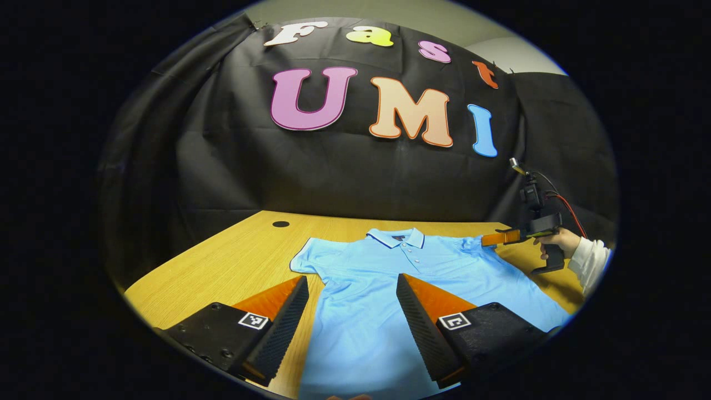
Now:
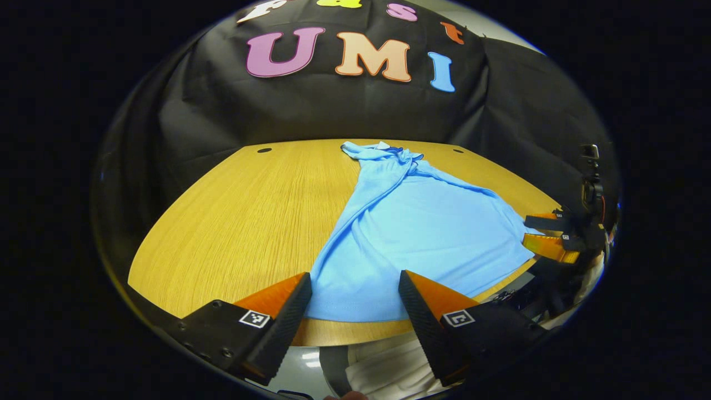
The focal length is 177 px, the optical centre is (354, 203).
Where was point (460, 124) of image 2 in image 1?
[500, 196]
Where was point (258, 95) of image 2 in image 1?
[281, 151]
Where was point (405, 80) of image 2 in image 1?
[446, 145]
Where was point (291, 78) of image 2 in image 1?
[319, 135]
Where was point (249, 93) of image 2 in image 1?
[272, 147]
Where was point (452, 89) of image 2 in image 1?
[494, 152]
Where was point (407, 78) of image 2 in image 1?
[449, 141]
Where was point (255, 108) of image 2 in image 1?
[275, 168]
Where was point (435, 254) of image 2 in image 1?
out of view
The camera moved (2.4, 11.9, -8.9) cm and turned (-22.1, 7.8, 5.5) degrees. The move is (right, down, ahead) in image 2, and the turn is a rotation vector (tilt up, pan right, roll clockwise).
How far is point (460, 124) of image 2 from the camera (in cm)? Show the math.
In image 1: (500, 196)
Lens distortion: too large to triangulate
Depth by eye ≈ 73.7 cm
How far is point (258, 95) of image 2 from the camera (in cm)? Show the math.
In image 1: (281, 151)
Lens distortion: too large to triangulate
Depth by eye ≈ 49.4 cm
